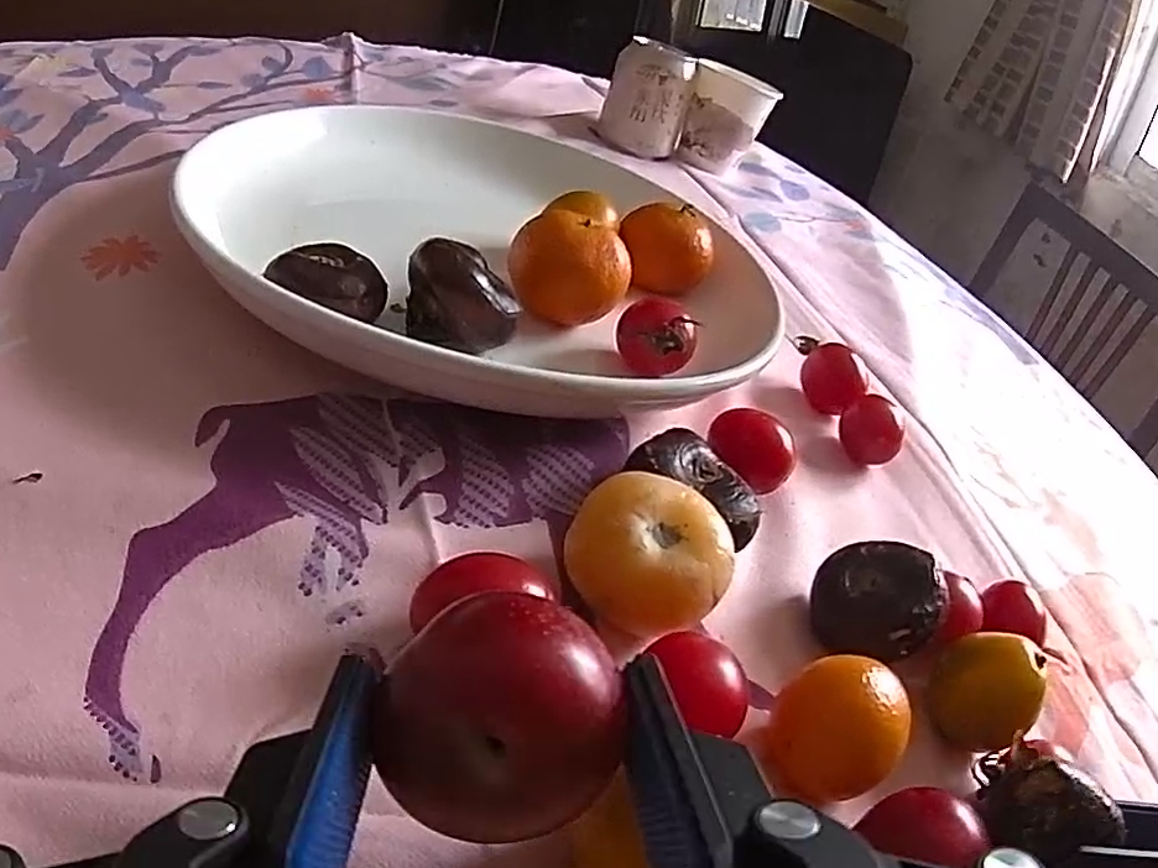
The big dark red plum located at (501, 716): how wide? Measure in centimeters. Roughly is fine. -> 4 cm
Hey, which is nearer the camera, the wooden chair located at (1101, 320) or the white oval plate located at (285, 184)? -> the white oval plate
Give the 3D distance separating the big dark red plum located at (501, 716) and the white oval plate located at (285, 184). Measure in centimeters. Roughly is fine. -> 29 cm
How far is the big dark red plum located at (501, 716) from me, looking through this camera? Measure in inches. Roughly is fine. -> 4 in
